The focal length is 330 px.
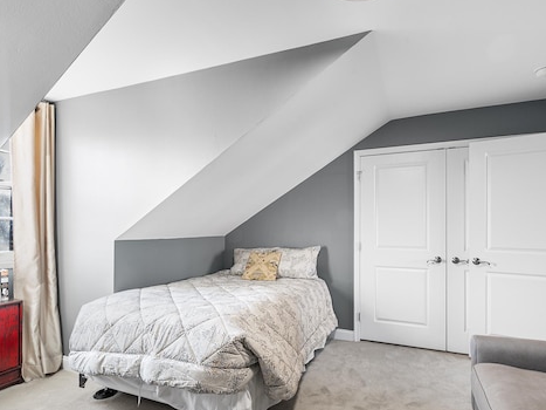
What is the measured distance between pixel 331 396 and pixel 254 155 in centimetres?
184

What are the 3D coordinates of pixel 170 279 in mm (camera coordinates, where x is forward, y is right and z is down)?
(3159, -968, 712)

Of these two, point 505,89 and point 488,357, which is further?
point 505,89

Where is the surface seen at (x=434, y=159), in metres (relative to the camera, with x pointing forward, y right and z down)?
(3.09, 1.58, -0.44)

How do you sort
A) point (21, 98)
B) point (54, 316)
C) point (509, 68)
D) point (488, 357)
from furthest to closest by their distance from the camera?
point (54, 316)
point (509, 68)
point (488, 357)
point (21, 98)

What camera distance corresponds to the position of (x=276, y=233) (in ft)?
12.4

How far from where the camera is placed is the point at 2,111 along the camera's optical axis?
53.7 inches

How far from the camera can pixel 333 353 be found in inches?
119

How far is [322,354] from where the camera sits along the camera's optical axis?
2.99 m

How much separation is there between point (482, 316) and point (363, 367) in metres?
1.11

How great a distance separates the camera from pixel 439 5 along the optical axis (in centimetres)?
161

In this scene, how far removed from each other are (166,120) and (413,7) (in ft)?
5.82

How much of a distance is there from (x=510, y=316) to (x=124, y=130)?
3.49 meters

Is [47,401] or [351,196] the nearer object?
[47,401]

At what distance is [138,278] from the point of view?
283 cm

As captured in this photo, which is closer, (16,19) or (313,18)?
(16,19)

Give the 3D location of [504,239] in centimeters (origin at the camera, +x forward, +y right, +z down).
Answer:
(260, 195, 29)

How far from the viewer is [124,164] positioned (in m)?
2.69

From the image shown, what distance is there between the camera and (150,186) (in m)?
2.57

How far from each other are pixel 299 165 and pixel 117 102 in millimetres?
1639

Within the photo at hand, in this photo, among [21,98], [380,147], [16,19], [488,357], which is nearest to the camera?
[16,19]

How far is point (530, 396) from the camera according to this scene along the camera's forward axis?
4.20 ft

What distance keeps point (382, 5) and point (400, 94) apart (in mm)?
1232
